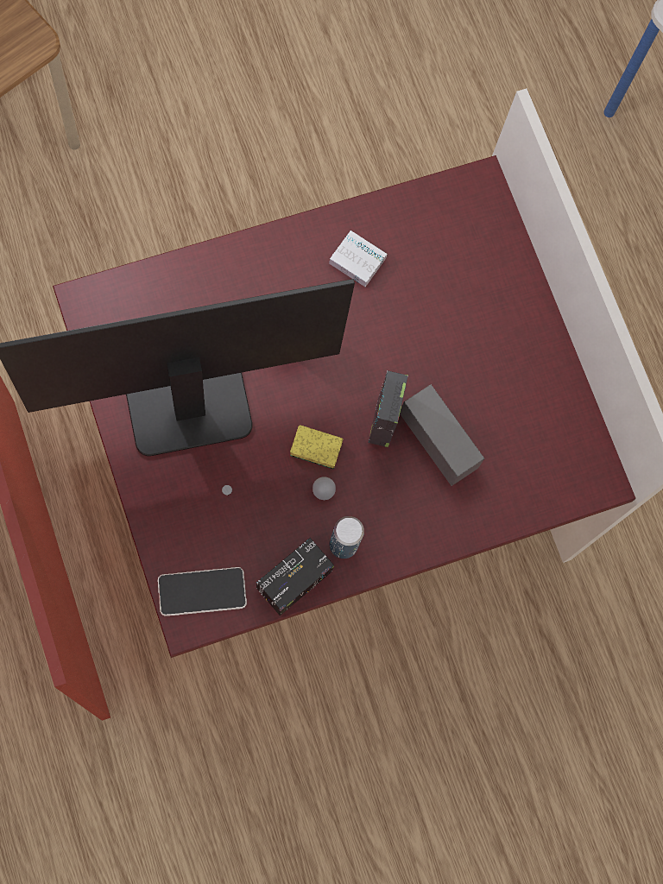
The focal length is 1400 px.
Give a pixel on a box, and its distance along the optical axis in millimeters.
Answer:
(294,576), 2472 millimeters

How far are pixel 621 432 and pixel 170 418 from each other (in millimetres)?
838

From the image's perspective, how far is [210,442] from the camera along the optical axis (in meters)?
2.588

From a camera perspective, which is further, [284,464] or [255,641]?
[255,641]

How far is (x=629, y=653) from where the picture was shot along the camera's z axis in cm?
318.3

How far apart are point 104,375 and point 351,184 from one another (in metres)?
1.296

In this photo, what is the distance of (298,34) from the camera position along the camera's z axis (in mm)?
3541

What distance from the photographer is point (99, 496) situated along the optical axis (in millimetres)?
3199

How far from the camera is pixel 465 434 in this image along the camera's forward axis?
8.379ft

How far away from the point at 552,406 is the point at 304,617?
0.835m

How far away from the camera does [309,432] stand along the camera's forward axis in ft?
8.491

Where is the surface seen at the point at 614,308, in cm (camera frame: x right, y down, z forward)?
(49.9, -23.6, 246.5)

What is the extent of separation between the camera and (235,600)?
2.517m

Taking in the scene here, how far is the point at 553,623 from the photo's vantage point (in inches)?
125.60

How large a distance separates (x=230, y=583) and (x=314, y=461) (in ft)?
0.899

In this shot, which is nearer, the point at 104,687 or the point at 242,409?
the point at 242,409

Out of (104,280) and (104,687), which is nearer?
(104,280)

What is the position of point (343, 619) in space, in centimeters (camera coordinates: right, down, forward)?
(2.6, 40.2, 316.2)

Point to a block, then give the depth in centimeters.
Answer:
(441,435), 255.0 centimeters
